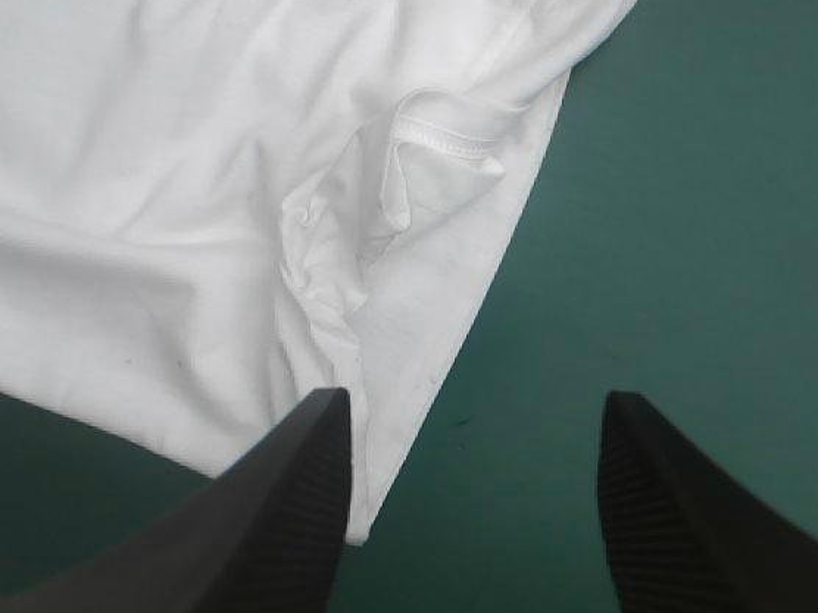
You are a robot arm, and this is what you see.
sideways and up-down gripper shift to the white T-shirt at x=164, y=137 (metres):
left by 0.121 and up by 0.014
the stitched sleeve hem at x=440, y=137 offset left or right of the gripper (metres):
left by 0.013
the stitched sleeve hem at x=440, y=137 vertical offset from gripper line, end-effector frame (metres):
up by 0.017
lens-to-white T-shirt at x=164, y=137 distance (metres):
0.284
the stitched sleeve hem at x=440, y=137 approach depth from fingertips (metres):
0.165
